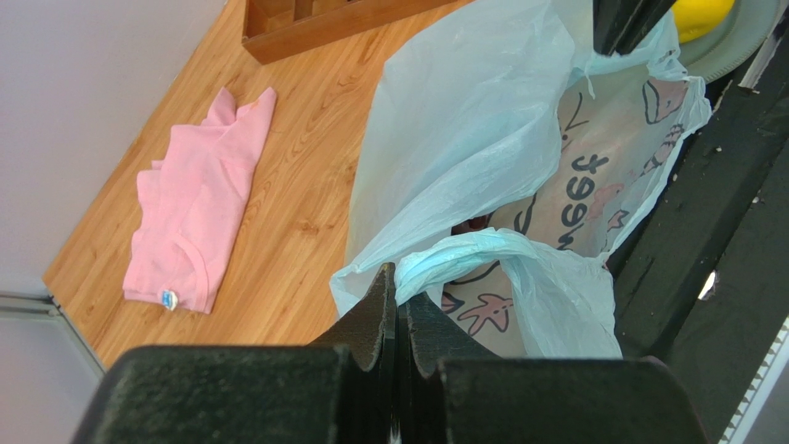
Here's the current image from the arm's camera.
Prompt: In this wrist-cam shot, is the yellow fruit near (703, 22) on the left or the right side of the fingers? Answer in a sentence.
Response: Measured against the claw, the yellow fruit near (703, 22) lies right.

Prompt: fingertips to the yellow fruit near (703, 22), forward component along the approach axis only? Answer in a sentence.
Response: Moving straight along its axis, the tool tip reaches the level of the yellow fruit near (703, 22) after 28.2 cm.

